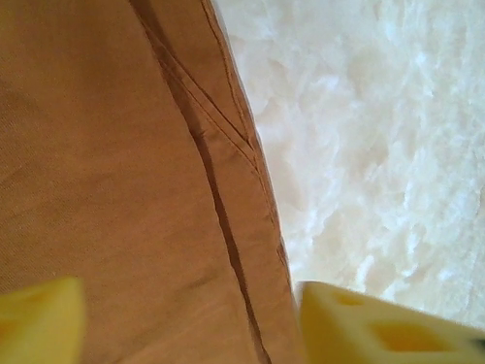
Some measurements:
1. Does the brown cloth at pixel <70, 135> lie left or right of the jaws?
Left
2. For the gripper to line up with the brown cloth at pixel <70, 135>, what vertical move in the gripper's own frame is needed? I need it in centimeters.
Up by 1.0 centimetres
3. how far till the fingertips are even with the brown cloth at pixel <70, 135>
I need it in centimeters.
8.0 centimetres
